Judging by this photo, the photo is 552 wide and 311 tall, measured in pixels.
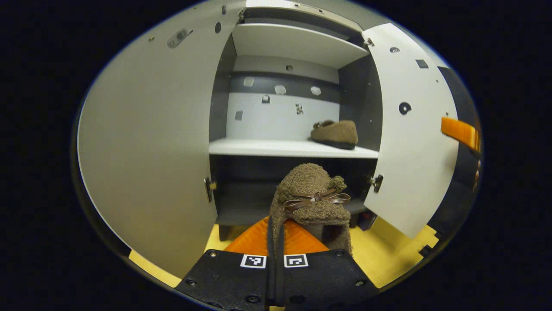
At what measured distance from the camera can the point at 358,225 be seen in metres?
0.400

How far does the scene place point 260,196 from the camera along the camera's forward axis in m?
0.425

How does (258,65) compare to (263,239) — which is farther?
(258,65)

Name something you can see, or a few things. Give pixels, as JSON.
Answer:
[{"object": "brown fuzzy shoe", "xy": [311, 194]}]

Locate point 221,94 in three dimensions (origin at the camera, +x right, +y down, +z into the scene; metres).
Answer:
(-0.169, -0.229, 0.370)

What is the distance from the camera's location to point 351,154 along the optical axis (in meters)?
0.307

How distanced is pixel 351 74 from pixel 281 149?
0.488m

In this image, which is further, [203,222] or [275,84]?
[275,84]

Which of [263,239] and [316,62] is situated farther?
[316,62]

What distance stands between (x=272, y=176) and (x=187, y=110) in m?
0.461

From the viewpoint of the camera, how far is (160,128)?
0.100 metres

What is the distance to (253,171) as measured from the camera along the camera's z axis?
551mm

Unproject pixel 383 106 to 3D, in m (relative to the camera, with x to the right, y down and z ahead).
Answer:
(0.317, -0.174, 0.282)

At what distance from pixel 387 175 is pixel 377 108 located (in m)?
0.231

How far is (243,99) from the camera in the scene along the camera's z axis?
488 mm

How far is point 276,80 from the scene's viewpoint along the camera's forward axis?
18.69 inches

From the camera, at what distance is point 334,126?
0.341 metres

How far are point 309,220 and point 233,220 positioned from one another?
0.786ft
